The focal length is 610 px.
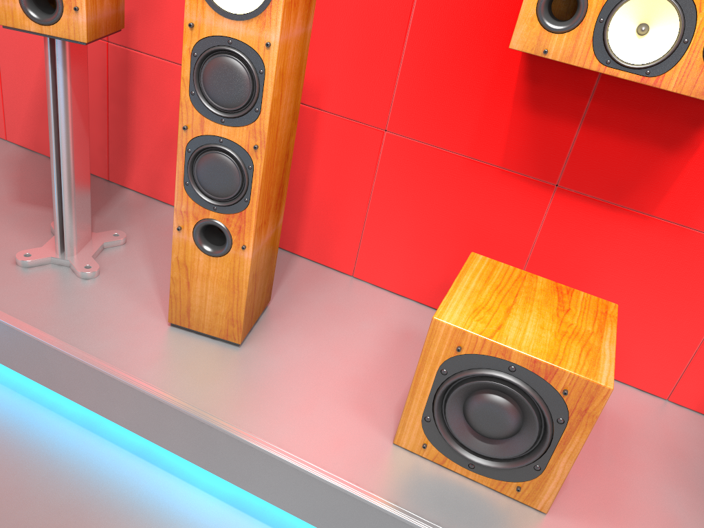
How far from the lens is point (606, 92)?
149 centimetres

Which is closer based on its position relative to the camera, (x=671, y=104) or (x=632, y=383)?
(x=671, y=104)

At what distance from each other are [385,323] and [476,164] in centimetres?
53

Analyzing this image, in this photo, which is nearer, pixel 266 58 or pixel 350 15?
pixel 266 58

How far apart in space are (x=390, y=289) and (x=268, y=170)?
2.37ft

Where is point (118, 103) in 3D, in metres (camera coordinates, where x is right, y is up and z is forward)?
(-0.80, 0.55, 2.09)

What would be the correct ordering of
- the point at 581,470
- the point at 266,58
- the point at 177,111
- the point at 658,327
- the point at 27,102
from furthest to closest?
the point at 27,102 > the point at 177,111 > the point at 658,327 > the point at 581,470 > the point at 266,58

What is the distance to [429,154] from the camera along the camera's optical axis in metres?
1.73

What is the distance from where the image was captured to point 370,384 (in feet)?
5.11

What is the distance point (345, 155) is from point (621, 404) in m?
1.06

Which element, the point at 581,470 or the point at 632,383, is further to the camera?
the point at 632,383

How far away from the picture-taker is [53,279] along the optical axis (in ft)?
5.51

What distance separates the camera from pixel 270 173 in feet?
4.60

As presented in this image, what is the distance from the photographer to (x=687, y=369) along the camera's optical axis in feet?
5.53

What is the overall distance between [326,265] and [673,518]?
3.88 ft

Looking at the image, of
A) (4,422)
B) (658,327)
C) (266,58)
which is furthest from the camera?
(658,327)

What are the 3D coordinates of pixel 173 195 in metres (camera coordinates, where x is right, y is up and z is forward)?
(-0.63, 0.24, 2.16)

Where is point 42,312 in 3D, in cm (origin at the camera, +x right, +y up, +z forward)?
(-79, -12, 155)

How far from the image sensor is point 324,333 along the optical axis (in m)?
1.71

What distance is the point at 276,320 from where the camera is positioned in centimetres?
171

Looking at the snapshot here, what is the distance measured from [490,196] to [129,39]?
1260 millimetres

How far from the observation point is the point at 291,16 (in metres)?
1.23

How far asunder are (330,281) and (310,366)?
0.43 metres
